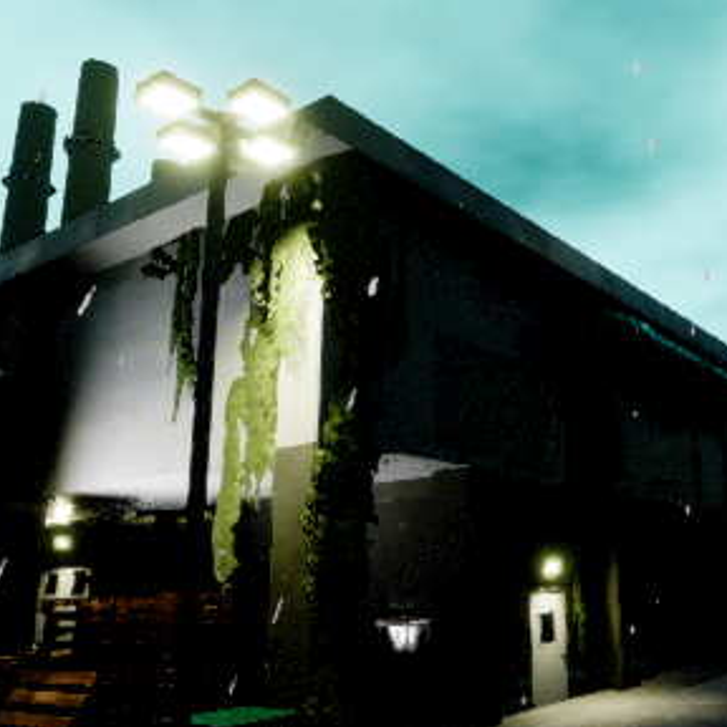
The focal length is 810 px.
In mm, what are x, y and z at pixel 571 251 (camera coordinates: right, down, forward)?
(5179, -2762, 19272)

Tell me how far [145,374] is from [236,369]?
2.98 meters

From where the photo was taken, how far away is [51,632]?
1361cm

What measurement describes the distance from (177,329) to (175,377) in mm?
978

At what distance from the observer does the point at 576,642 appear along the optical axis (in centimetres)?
1848

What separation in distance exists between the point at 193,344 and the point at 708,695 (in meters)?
13.5

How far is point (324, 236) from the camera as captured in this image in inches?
556

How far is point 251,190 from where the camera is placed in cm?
1595

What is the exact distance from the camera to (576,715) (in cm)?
1566

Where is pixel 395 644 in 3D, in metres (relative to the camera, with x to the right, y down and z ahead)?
(0.78, 5.91, 17.05)

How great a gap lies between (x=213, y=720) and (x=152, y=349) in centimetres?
850

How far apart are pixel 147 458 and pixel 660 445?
15002 millimetres

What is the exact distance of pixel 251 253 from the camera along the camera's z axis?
16221mm

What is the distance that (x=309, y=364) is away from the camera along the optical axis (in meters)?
13.7

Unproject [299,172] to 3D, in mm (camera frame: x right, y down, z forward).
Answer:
(-966, -3324, 14810)

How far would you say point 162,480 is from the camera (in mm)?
17768

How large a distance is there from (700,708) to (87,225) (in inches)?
646

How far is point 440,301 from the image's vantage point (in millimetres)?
17027
